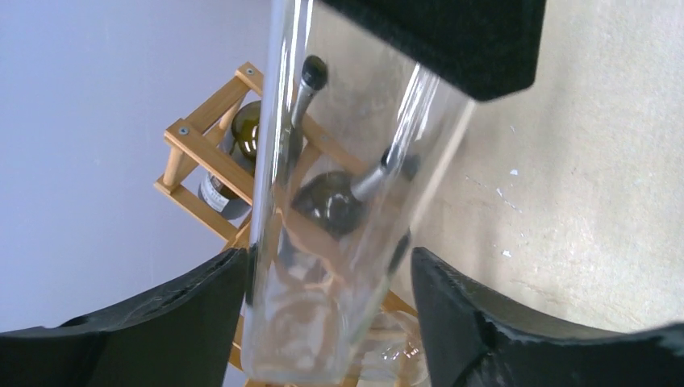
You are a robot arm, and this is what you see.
Along the approach direction, how far is the labelled wine bottle @ (238,143) past the fingertips?
around 18.3 cm
distance from fingertips to the wine rack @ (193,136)?
around 21.7 cm
